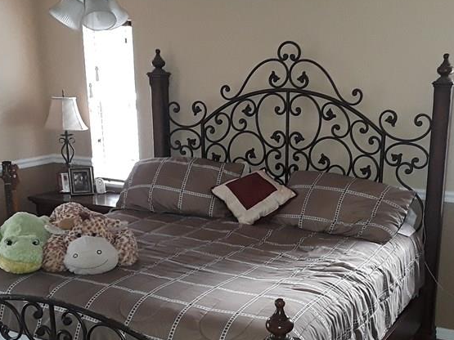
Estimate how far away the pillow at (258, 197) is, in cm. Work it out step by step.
Edges: (234, 218), (290, 188)
Physical size ≈ 39.6 cm
Apparent size = √((290 - 234)² + (218 - 188)²) = 64 px
Focal length ≈ 680 px
Depth = focal length · physical size / apparent size = 680 · 39.6 / 64 = 420.8 cm
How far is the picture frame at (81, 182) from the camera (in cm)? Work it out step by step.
Edges: (81, 165), (81, 195)
Physical size ≈ 22.7 cm
Apparent size = 195 - 165 = 30 px
Depth = focal length · physical size / apparent size = 680 · 22.7 / 30 = 514.5 cm
